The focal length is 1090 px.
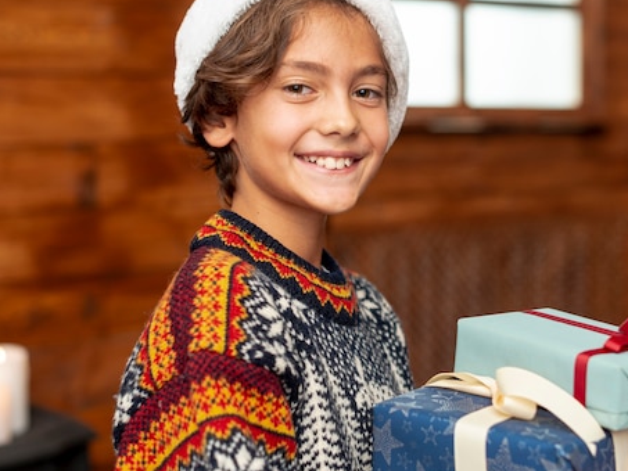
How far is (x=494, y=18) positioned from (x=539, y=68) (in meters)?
0.21

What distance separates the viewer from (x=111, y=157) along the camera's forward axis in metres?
2.28

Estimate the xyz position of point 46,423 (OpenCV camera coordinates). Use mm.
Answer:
(-490, 344, 2009)

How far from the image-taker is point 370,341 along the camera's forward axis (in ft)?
3.74

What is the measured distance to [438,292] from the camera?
2837 millimetres

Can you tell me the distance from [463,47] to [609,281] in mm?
832

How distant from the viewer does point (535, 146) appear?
299 centimetres

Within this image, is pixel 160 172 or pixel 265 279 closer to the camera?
pixel 265 279

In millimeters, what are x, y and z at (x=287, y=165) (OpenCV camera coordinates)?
(-25, -67, 1045)

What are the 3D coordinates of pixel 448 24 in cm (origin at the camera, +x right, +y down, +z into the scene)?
(36, -56, 287)

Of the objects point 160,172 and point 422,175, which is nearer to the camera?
point 160,172

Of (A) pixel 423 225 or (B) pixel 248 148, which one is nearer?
(B) pixel 248 148

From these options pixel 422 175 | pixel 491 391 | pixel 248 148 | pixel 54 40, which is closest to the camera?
pixel 491 391

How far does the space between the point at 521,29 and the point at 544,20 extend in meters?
0.09

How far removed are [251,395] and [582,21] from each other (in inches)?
98.1

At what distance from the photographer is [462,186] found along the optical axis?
287 centimetres

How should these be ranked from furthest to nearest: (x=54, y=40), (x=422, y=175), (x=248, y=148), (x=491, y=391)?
1. (x=422, y=175)
2. (x=54, y=40)
3. (x=248, y=148)
4. (x=491, y=391)

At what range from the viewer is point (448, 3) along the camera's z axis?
2863mm

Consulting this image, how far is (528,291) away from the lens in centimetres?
299

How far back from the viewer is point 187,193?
2.38 meters

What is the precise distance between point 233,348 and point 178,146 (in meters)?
1.50

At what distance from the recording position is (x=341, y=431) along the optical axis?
98 centimetres

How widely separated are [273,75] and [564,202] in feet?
7.08
